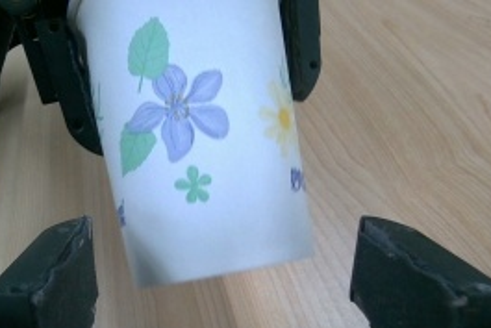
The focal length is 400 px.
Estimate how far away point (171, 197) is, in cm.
9.6
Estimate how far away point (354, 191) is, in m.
0.23
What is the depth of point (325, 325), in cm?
19.0
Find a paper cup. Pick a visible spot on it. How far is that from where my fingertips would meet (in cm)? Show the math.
Where the fingertips would meet: pixel (223, 245), depth ~ 11.2 cm
Paper cup: pixel (186, 60), depth ~ 9.6 cm
Forward = object depth - fingertip depth = 9.6 - 11.2 = -1.6 cm
Right of the fingertips ~ -1.0 cm
Down from the fingertips ~ -4.5 cm
Distance = sqrt(forward**2 + right**2 + down**2) = sqrt((-1.6)**2 + (-1.0)**2 + (-4.5)**2) = 4.9 cm
